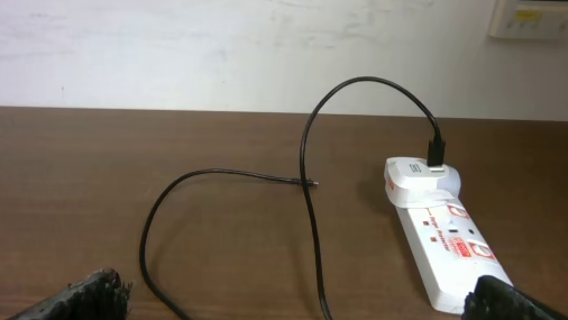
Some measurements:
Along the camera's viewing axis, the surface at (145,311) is 286 mm out.
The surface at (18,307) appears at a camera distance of 290 mm.
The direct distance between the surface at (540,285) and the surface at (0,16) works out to 767 mm.
